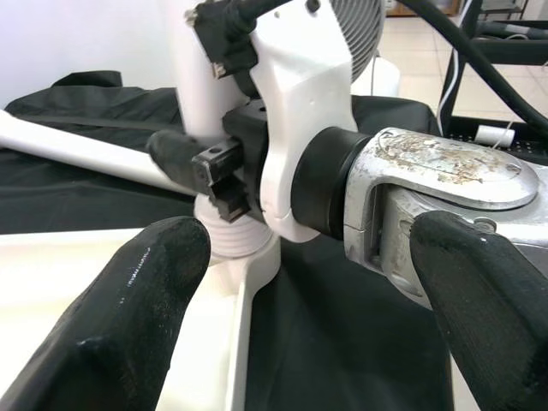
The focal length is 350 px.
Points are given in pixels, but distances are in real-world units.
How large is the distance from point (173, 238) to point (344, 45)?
0.110 metres

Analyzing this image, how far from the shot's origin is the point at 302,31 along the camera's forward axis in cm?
12.9

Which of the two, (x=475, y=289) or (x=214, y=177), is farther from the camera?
(x=214, y=177)

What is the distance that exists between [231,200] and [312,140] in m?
0.045

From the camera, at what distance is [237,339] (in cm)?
17.8

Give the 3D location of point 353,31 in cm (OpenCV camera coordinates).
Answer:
(9.4, -21.9, 43.6)

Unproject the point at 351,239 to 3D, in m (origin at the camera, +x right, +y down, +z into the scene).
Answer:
(0.029, 0.013, 0.138)

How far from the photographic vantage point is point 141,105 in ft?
1.408

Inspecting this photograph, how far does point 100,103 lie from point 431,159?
1.427 ft

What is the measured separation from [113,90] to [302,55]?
408 millimetres

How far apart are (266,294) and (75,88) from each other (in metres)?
0.411

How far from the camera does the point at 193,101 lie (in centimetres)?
16.7

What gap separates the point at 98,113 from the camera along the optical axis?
0.422 metres

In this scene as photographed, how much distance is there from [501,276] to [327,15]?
0.385 feet

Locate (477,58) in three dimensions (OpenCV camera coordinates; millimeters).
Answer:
(82, -60, 142)

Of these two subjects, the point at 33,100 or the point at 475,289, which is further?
the point at 33,100

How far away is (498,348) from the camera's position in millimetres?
62

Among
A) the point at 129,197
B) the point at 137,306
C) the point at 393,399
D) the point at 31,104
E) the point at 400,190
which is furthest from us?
the point at 31,104

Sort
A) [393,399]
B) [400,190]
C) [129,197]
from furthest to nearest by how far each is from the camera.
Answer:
[129,197]
[393,399]
[400,190]

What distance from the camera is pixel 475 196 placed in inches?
4.32

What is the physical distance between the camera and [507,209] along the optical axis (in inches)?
4.34

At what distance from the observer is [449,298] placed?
0.079 meters

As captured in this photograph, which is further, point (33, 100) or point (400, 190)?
point (33, 100)
